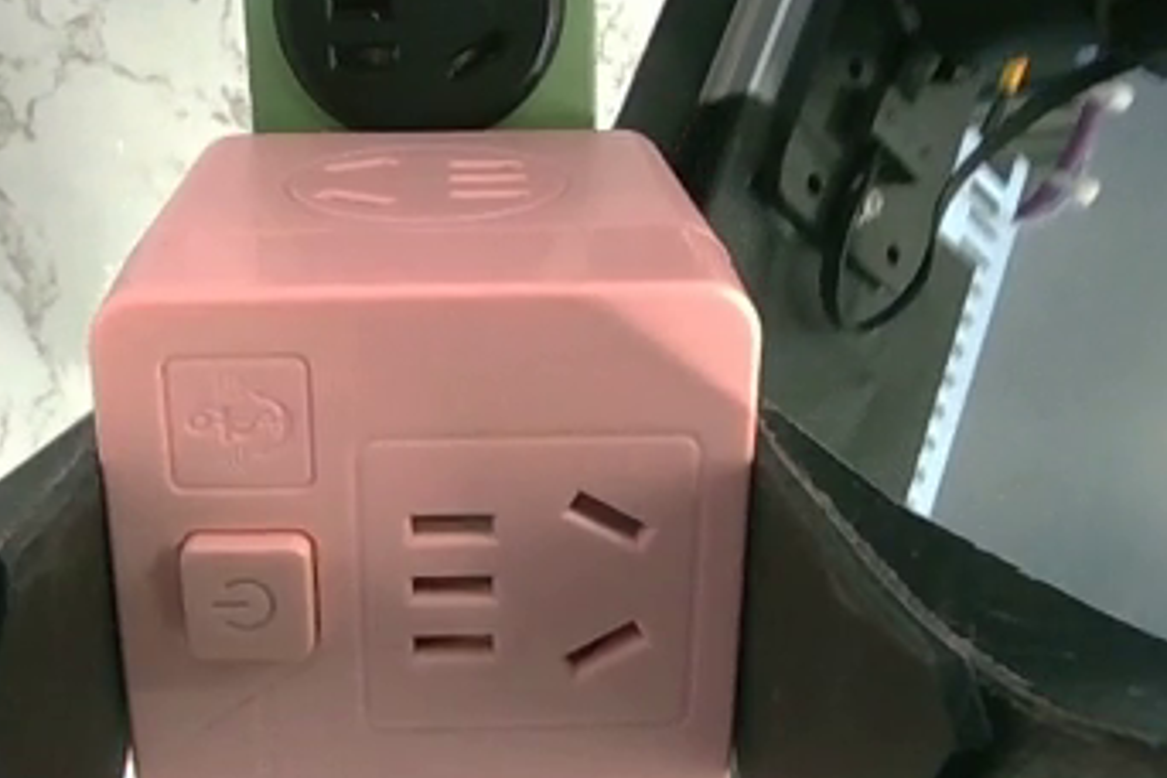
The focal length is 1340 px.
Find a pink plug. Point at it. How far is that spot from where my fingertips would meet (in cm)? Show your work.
Where the fingertips would meet: pixel (434, 429), depth: about 14.9 cm
Pink plug: pixel (424, 383), depth: about 11.6 cm
Ahead = object depth - fingertip depth = 11.6 - 14.9 = -3.3 cm
Right of the fingertips: about 0.0 cm
Down from the fingertips: about -0.8 cm
Straight-line distance = sqrt(ahead^2 + right^2 + down^2) = sqrt((-3.3)^2 + 0.0^2 + (-0.8)^2) = 3.4 cm
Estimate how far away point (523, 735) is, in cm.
12.5
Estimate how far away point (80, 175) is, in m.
0.267
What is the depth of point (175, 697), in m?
0.123
